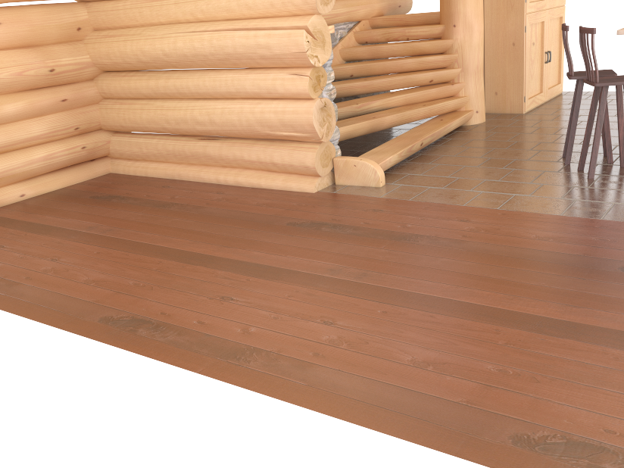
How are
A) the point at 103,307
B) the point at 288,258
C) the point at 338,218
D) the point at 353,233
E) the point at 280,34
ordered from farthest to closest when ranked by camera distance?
the point at 280,34
the point at 338,218
the point at 353,233
the point at 288,258
the point at 103,307

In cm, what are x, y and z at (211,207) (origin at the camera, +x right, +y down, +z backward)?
(-95, -25, -638)

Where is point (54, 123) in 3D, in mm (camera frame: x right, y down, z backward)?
(-2881, -1230, -7607)

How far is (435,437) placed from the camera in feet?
9.14

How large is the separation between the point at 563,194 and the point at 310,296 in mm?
2718

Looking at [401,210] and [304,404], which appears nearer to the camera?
[304,404]

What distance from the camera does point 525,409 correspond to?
9.53ft

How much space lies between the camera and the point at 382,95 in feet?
27.4

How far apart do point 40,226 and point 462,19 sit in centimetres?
563

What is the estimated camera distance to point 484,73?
9502 millimetres

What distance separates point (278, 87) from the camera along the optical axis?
252 inches

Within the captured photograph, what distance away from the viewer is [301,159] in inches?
257

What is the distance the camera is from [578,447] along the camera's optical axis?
2629 millimetres

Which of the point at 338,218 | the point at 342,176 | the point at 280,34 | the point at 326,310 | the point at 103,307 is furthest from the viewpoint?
the point at 342,176

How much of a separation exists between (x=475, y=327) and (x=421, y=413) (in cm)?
86

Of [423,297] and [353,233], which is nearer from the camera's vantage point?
[423,297]

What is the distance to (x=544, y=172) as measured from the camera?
642 cm

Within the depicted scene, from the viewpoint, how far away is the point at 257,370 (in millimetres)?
3451

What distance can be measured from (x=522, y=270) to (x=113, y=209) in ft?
13.5

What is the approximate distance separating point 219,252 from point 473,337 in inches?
90.8

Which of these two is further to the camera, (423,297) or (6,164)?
(6,164)

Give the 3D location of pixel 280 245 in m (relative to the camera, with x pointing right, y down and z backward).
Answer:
(-0.24, 0.09, -5.20)

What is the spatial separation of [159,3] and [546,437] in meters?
6.04
